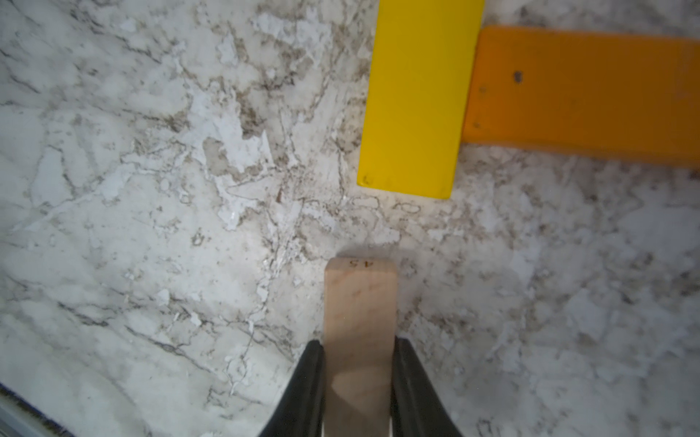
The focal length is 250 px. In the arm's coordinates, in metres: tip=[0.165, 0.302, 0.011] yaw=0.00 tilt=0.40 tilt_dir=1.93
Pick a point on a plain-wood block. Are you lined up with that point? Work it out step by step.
Plain-wood block: pixel (359, 298)
Going straight down, the gripper lands at: (353, 356)
Gap right in the image: about 0.004 m
Gap up in the image: about 0.026 m
Image right, in the arm's axes = (cos(yaw), sin(yaw)) = (cos(0.00), sin(0.00)) = (1.000, 0.000)
Image up, in the arm's axes = (-sin(yaw), cos(yaw)) = (0.000, 1.000)
Move = gap right * image right + gap up * image up = 0.004 * (1.000, 0.000) + 0.026 * (0.000, 1.000) = (0.004, 0.026) m
Target = tip + move = (0.165, 0.302) + (0.004, 0.026) = (0.169, 0.328) m
Length of the move = sqrt(0.004^2 + 0.026^2) = 0.026 m
Lined up (within 0.02 m)? 0.026 >= 0.02, so no
